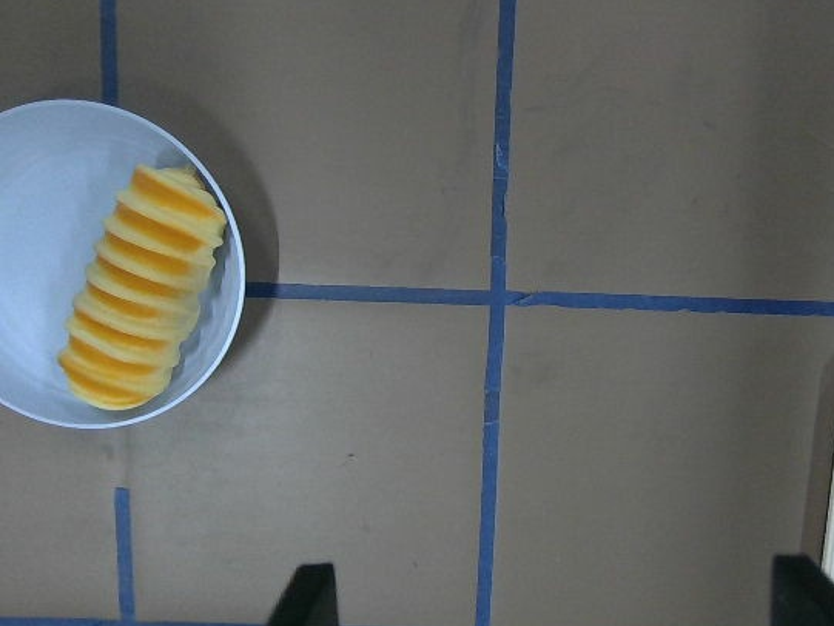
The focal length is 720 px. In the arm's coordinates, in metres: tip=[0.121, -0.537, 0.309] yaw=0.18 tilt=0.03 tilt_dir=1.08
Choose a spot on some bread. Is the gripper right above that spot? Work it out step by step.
Bread: at (144, 289)
Where the gripper would land: (508, 363)
Error right in the picture ≈ -0.213 m
Error up in the picture ≈ 0.057 m
Picture right, in the arm's axes = (cos(yaw), sin(yaw)) = (cos(0.18), sin(0.18)) = (0.984, 0.179)
Picture up, in the arm's axes = (-sin(yaw), cos(yaw)) = (-0.179, 0.984)
Move = error right × picture right + error up × picture up = -0.213 × (0.984, 0.179) + 0.057 × (-0.179, 0.984) = (-0.220, 0.018) m
Target = tip + move = (0.121, -0.537) + (-0.220, 0.018) = (-0.099, -0.519) m
Length of the move = √((-0.220)² + 0.018²) = 0.221 m
Lined up (within 0.02 m)? 0.221 ≥ 0.02, so no
